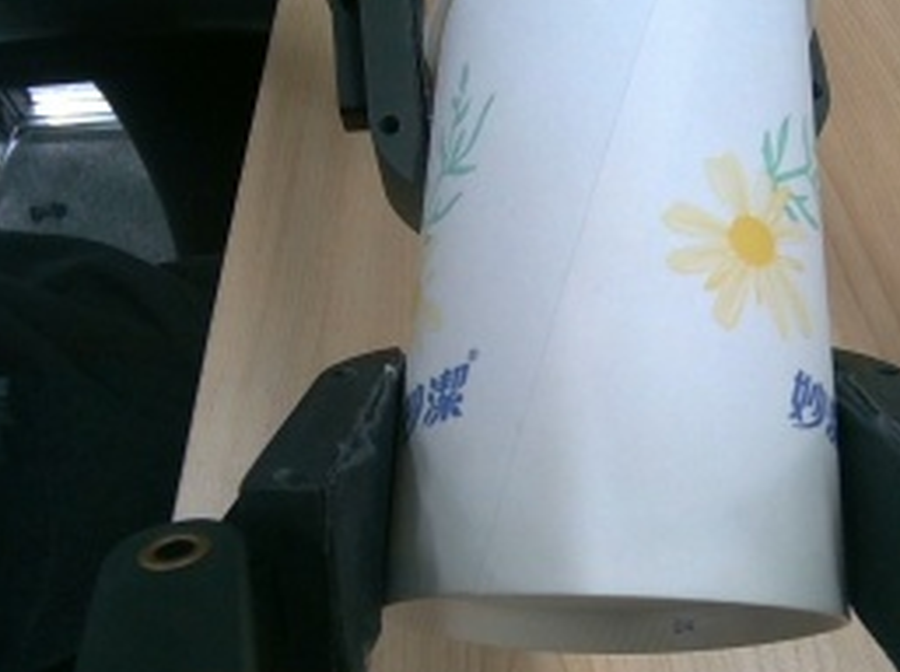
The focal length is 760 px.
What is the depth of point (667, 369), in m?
0.07
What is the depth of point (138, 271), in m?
0.34
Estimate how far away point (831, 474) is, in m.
0.08
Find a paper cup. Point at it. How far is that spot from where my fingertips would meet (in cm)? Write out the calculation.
Where the fingertips would meet: pixel (597, 418), depth ≈ 11.2 cm
Paper cup: pixel (618, 491), depth ≈ 7.1 cm
Ahead = object depth − fingertip depth = 7.1 − 11.2 = -4.1 cm
Right of the fingertips ≈ -0.1 cm
Down from the fingertips ≈ 0.4 cm
Straight-line distance = √(ahead² + right² + down²) = √((-4.1)² + (-0.1)² + 0.4²) = 4.1 cm
